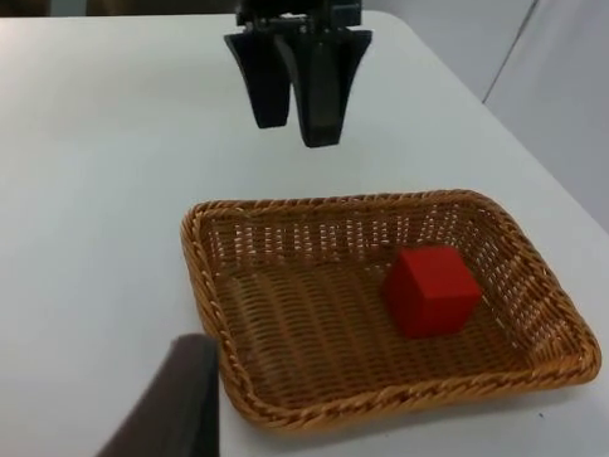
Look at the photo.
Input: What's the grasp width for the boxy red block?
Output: 7.4 cm
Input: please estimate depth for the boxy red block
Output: 57.9 cm
